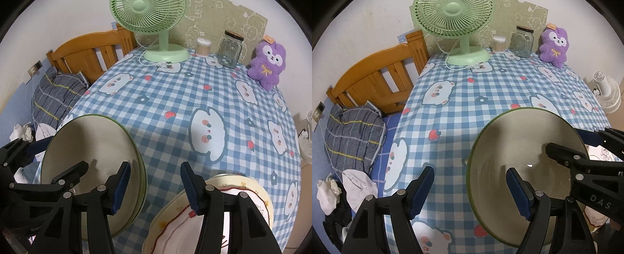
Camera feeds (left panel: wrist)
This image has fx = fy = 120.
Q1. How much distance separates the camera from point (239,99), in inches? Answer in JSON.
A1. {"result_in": 9.8}

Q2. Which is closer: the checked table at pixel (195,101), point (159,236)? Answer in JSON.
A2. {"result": "point (159,236)"}

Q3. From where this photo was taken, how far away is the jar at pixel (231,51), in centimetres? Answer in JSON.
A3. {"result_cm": 26.5}

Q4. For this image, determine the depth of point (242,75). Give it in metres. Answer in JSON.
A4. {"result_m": 0.312}

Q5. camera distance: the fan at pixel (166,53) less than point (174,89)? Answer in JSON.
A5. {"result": false}

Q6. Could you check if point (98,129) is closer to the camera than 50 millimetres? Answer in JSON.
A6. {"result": false}

